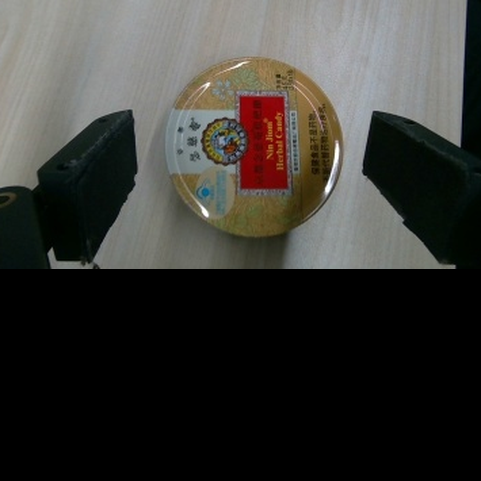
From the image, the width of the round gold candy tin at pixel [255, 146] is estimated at 7 cm.
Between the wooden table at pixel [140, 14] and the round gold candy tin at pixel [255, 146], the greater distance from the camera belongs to the wooden table.
